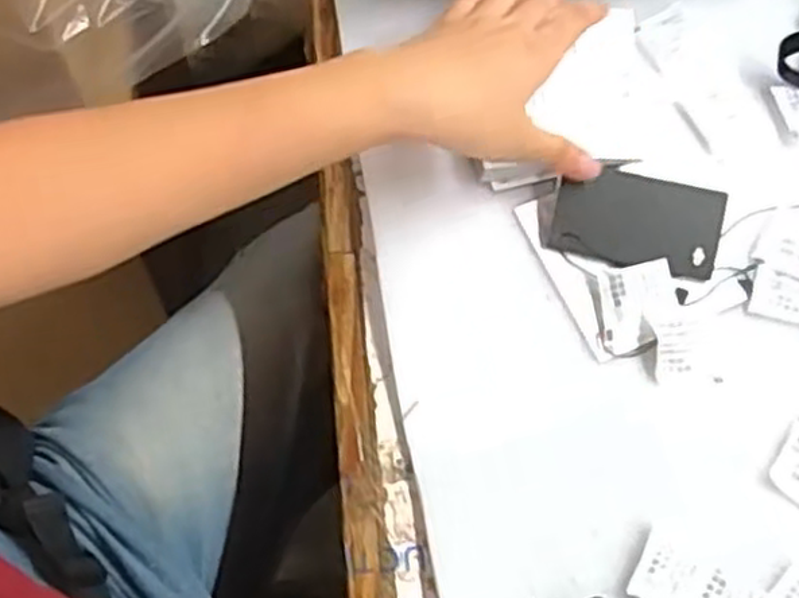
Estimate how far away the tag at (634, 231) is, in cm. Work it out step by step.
Endpoints: (548, 202), (720, 241)
Actual size ≈ 9.7 cm
Size in pixels = sqrt((720 - 548)^2 + (241 - 202)^2) = 176 px
Focal length ≈ 890 px
Distance = focal length * actual size / size in pixels = 890 * 9.7 / 176 = 49.1 cm
